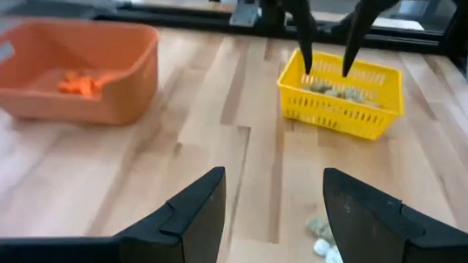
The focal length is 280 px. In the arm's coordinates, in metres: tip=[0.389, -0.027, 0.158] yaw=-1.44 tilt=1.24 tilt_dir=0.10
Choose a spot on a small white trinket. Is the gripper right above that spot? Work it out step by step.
Small white trinket: pixel (322, 246)
Going straight down, the gripper lands: below the image
Gap right in the image: about 0.062 m
Gap up in the image: about 0.054 m
Image right, in the arm's axes = (cos(yaw), sin(yaw)) = (cos(-1.44), sin(-1.44)) = (0.130, -0.991)
Image up, in the arm's axes = (-sin(yaw), cos(yaw)) = (0.991, 0.130)
Move = gap right * image right + gap up * image up = 0.062 * (0.130, -0.991) + 0.054 * (0.991, 0.130) = (0.062, -0.054) m
Target = tip + move = (0.389, -0.027) + (0.062, -0.054) = (0.451, -0.081) m
Distance to move = sqrt(0.062^2 + (-0.054)^2) = 0.082 m
Lined up (within 0.02 m)? 0.082 >= 0.02, so no
